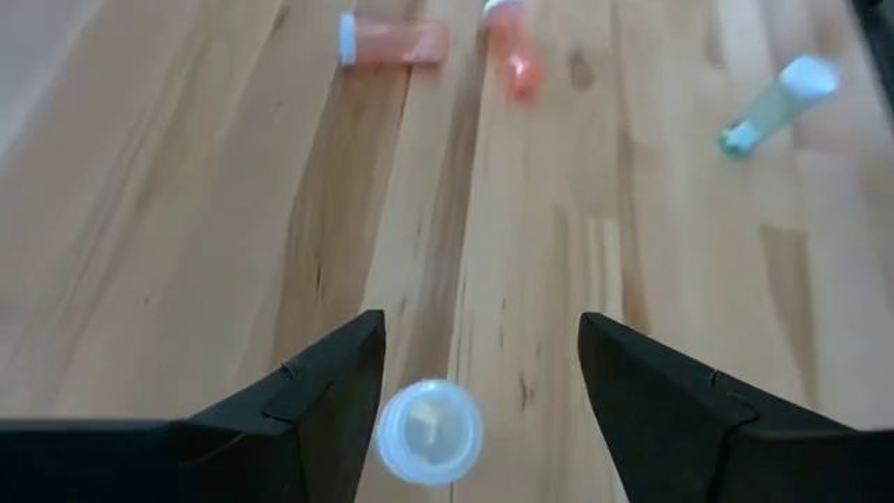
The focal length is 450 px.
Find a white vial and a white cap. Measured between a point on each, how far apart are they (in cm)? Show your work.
White vial: pixel (805, 84), depth: about 24.3 cm
White cap: pixel (345, 21), depth: about 25.0 cm
Difference in the image plane: about 25.4 cm
Depth difference = 25.0 - 24.3 = 0.7 cm
Straight-line distance = sqrt(difference in the image plane^2 + depth difference^2) = sqrt(25.4^2 + 0.7^2) = 25.4 cm
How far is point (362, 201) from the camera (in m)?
0.23
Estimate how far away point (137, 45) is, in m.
0.24
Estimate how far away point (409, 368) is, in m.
0.20
